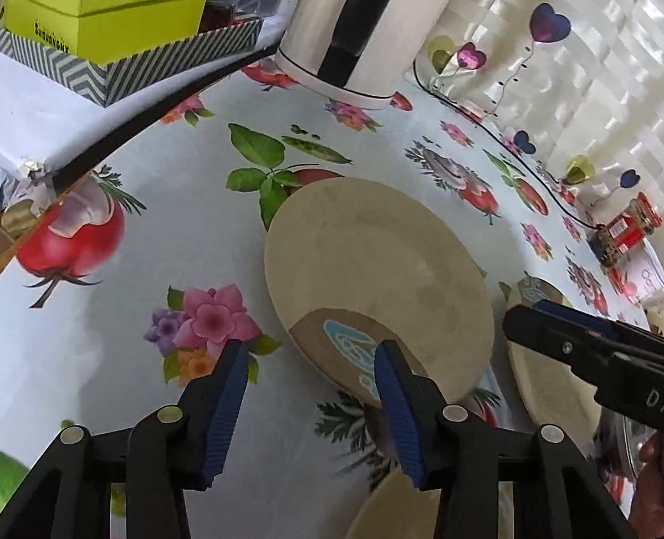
Measured from the camera, the striped tray at pixel column 117, row 73 is eighteen centimetres away.
The distance of pixel column 58, row 399 from the striped tray at pixel column 117, row 73 is about twenty-two centimetres.
The scene depth at pixel column 156, row 389 is twelve centimetres.
The segment joining pixel column 325, row 432 and pixel column 514, row 325 has a length of eleven centimetres.
The distance from the camera to pixel column 420, row 64 is forty-four centimetres.
